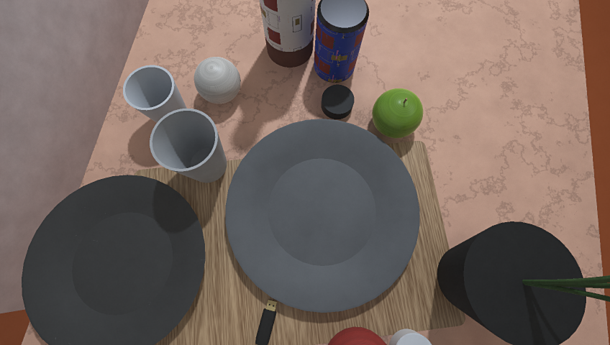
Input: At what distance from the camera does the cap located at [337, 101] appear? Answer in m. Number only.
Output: 0.478
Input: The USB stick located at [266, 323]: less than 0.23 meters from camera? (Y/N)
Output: N
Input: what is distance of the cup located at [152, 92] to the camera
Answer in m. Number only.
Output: 0.455
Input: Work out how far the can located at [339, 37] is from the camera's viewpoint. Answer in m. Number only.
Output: 0.404
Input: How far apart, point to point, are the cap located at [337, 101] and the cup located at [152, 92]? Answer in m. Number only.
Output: 0.267
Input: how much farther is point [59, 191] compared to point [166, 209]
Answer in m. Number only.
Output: 0.305
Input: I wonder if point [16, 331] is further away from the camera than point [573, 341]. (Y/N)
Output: Y
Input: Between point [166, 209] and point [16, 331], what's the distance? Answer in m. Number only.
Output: 1.208
